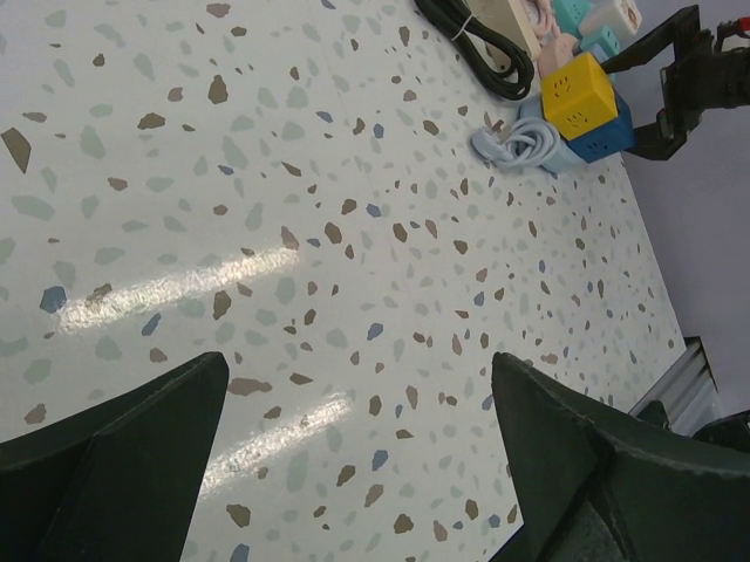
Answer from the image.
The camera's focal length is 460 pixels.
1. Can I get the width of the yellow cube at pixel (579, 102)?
about 7.8cm
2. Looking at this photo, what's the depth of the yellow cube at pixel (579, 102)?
about 49.5cm
